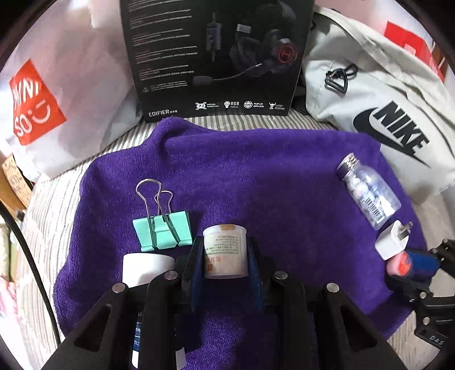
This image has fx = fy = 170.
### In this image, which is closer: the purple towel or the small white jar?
The small white jar

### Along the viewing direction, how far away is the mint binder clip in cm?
Approximately 11.7 centimetres

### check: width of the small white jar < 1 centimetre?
Nope

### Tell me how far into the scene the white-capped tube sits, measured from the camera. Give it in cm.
Approximately 8.6 centimetres

